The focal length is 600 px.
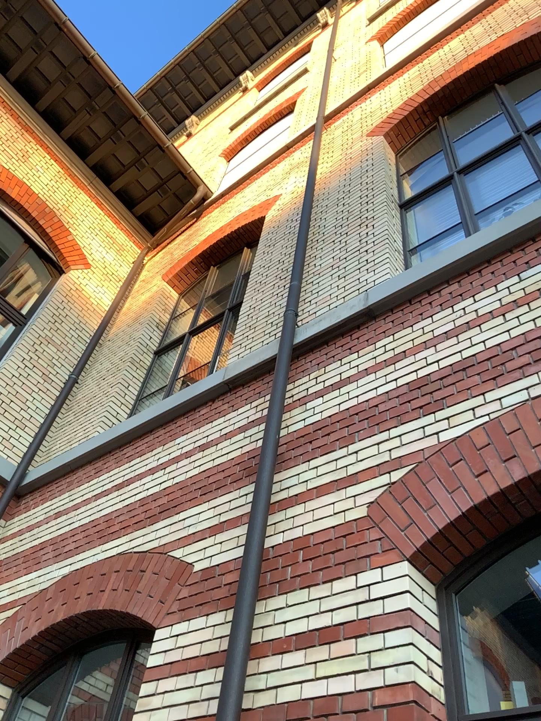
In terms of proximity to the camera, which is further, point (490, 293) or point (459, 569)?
point (490, 293)

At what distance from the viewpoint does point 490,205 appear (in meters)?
4.84

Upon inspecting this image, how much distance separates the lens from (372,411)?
3355 millimetres

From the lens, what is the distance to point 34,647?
161 inches

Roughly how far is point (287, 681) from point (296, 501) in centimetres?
93

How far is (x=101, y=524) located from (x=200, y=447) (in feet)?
3.30

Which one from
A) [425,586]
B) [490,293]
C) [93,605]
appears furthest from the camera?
[93,605]

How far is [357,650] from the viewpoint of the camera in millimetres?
2395

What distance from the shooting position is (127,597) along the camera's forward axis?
3.70 m

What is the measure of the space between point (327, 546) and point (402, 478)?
488 mm

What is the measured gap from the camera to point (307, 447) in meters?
3.46

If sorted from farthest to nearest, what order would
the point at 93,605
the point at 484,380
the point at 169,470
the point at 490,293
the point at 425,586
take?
the point at 169,470
the point at 93,605
the point at 490,293
the point at 484,380
the point at 425,586

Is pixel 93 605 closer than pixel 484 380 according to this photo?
No

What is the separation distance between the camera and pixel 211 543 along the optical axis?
11.4ft

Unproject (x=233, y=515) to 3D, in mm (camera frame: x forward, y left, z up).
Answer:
(3510, 209, -949)

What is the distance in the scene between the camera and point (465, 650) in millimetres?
2746

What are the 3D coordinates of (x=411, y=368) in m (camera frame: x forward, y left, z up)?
(3.39, -0.81, -0.09)

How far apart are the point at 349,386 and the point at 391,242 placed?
161 centimetres

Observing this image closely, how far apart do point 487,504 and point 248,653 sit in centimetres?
123

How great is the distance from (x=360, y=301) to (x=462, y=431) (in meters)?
1.45

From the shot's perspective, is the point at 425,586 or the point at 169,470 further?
the point at 169,470

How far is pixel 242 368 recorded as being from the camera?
464 centimetres

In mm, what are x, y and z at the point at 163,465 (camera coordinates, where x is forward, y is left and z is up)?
(4516, 800, -838)
